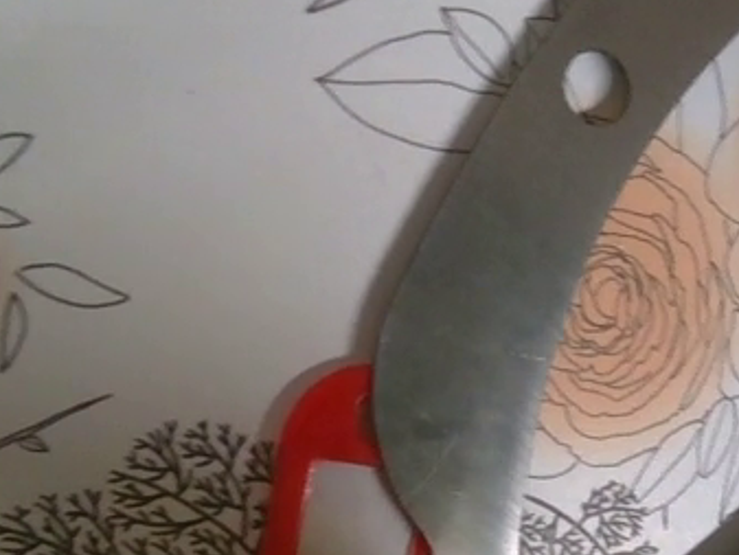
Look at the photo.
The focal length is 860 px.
Along the viewing direction, how far away is pixel (x=62, y=415) (inches)? 3.5
Along the viewing direction, how far away is pixel (x=604, y=314) (inches)? 4.3
Along the viewing direction, how far away is pixel (x=619, y=71) (inches)? 4.3
Along the viewing direction, how far away is pixel (x=198, y=82) (inches)? 3.7
